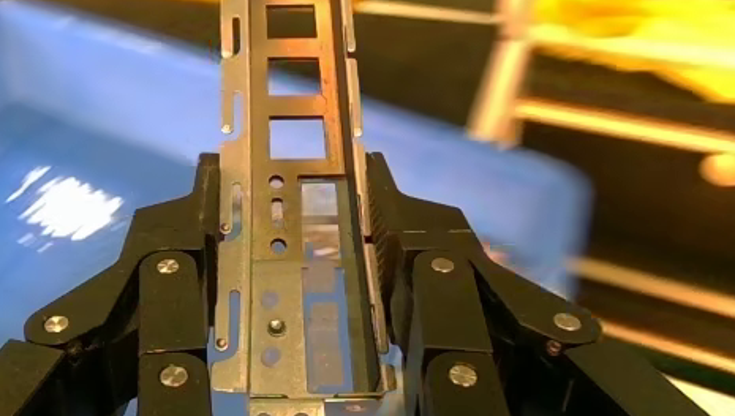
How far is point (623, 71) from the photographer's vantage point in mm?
949

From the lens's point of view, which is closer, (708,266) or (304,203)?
(304,203)

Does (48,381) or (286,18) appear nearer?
(48,381)

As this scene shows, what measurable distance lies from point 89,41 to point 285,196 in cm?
30.0

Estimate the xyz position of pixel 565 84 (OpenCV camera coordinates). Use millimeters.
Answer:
(250, -161, 938)

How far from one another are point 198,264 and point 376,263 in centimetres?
3.9

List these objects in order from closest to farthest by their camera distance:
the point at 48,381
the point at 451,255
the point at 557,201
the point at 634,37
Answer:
the point at 48,381
the point at 451,255
the point at 557,201
the point at 634,37

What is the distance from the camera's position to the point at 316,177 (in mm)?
156

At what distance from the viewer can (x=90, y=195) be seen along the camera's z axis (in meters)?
0.393

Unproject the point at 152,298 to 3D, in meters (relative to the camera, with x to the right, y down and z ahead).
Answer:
(-0.034, 0.014, 0.106)

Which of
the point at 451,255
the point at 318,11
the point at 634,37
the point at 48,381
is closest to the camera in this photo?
the point at 48,381

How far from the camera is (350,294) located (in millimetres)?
144

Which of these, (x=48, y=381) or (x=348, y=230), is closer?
(x=48, y=381)

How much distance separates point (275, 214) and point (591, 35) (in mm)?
886

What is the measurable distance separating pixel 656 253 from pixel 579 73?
376 mm

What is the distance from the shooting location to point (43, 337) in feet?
0.321

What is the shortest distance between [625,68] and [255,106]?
0.878m

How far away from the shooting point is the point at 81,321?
10.2 centimetres

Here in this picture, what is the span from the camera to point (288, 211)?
150 mm

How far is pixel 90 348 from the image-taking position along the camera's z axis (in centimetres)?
10.0

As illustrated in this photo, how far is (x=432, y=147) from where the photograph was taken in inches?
13.39

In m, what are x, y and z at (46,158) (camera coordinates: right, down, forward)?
(-0.203, -0.031, 0.409)

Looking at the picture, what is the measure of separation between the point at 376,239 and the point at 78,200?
30.1 centimetres
